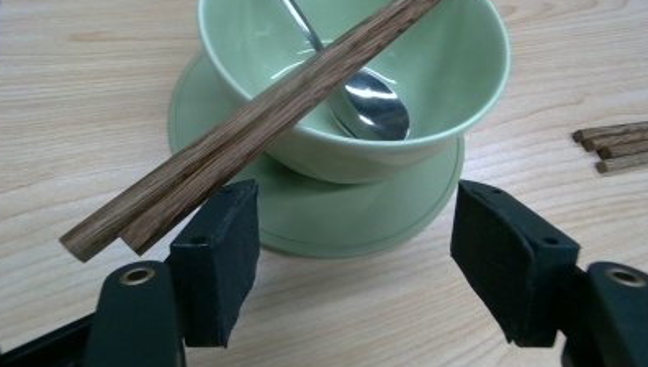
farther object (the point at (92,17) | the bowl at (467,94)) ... the point at (92,17)
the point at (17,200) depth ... 15 cm
